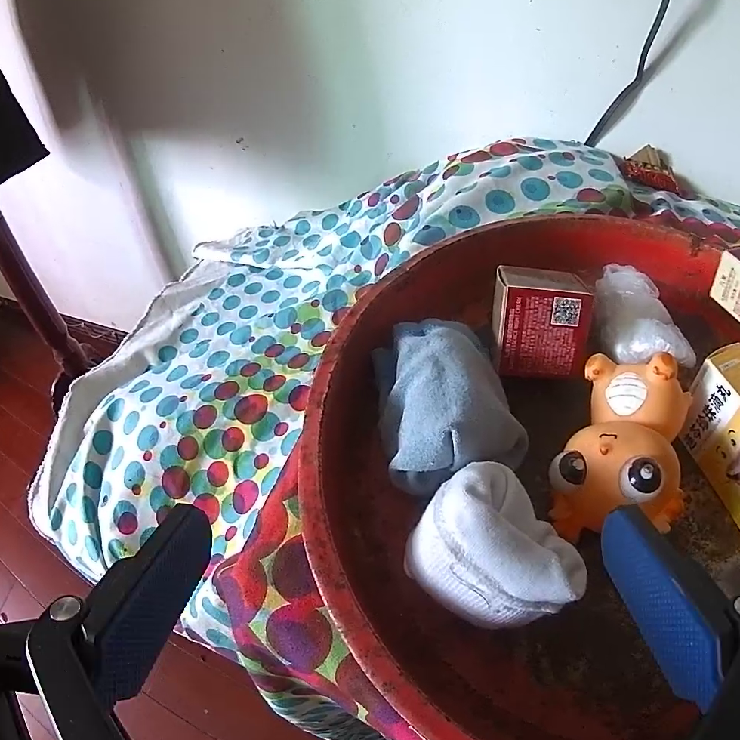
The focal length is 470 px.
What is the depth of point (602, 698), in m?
0.132
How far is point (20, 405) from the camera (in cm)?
104.8
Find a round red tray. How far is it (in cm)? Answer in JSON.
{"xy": [333, 390], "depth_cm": 19.6}
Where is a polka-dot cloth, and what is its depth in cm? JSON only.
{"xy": [197, 390], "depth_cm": 37.9}
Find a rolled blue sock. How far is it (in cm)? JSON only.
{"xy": [439, 405], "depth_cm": 17.5}
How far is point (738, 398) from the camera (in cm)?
16.2
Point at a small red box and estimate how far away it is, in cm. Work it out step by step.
Position in the image: (541, 329)
Edges: (491, 319), (591, 328)
Apparent size = √((591 - 491)² + (328 - 319)²) = 100 px
Real size ≈ 4.7 cm
Depth = focal length · real size / apparent size = 470 · 4.7 / 100 = 22.1 cm
